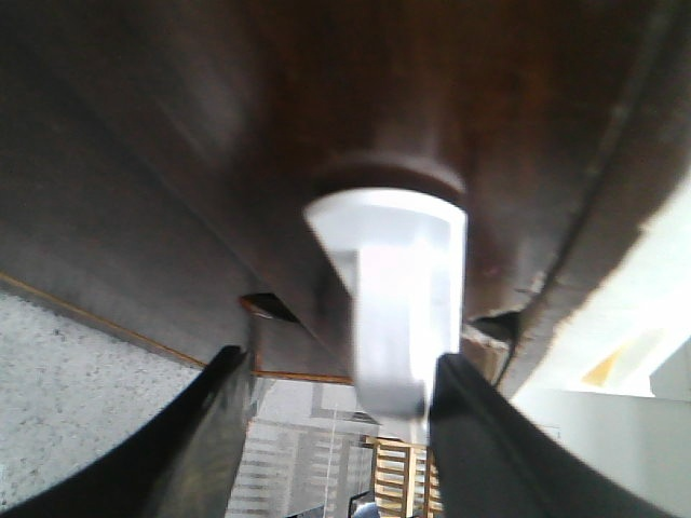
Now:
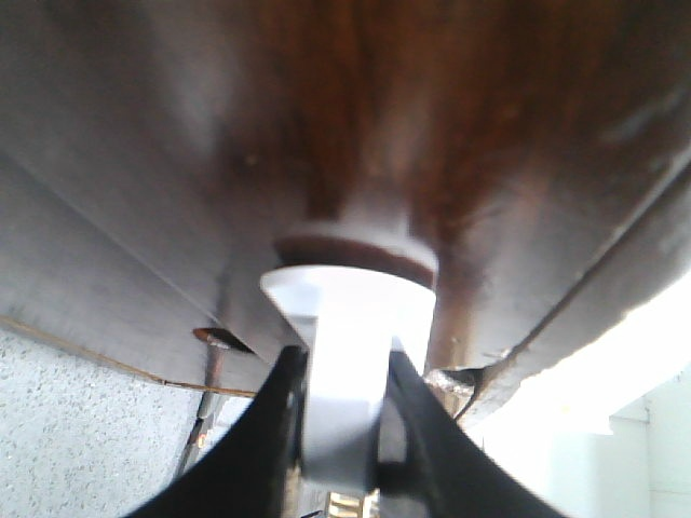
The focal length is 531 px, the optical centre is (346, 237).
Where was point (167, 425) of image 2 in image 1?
hidden
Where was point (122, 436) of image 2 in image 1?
hidden
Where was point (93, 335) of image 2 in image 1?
[146, 312]
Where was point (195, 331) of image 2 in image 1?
[241, 300]
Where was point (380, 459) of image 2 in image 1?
moved
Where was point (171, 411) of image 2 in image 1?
hidden
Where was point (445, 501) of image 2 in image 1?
on the gripper
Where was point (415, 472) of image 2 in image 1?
on the gripper
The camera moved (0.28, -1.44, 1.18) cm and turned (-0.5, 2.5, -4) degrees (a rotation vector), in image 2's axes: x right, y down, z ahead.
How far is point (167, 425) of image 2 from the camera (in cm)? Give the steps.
In image 1: hidden, so can't triangulate
Depth by eye ~ 37.7 cm
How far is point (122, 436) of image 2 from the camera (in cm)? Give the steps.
In image 1: hidden, so can't triangulate
Depth by eye ~ 32.0 cm
